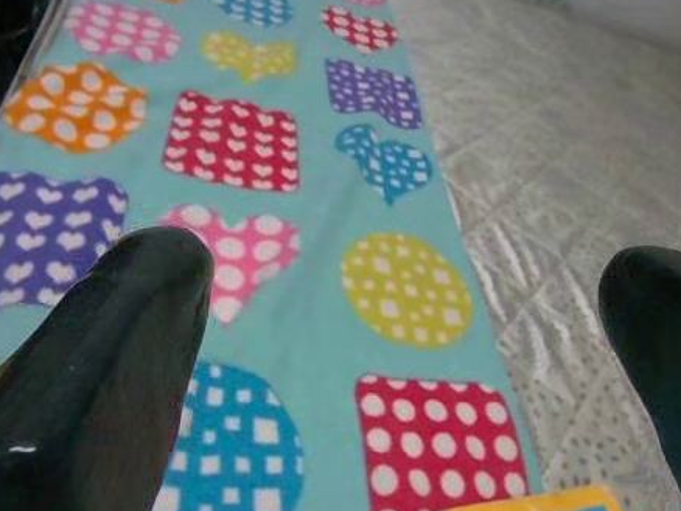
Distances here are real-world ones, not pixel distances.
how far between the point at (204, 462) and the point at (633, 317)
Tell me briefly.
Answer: Roughly 36.1 centimeters in a straight line.
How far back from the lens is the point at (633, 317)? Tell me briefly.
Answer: It's about 9.1 centimeters away.
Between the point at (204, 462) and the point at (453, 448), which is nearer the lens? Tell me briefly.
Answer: Closer: the point at (204, 462)
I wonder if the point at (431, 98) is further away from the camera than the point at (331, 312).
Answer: yes
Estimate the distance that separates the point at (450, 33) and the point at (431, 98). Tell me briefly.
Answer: 26.8 centimeters or so.
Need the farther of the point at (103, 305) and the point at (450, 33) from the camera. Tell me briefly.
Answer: I'd go with the point at (450, 33).
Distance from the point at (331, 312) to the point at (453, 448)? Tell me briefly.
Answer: It's about 14.3 centimeters.
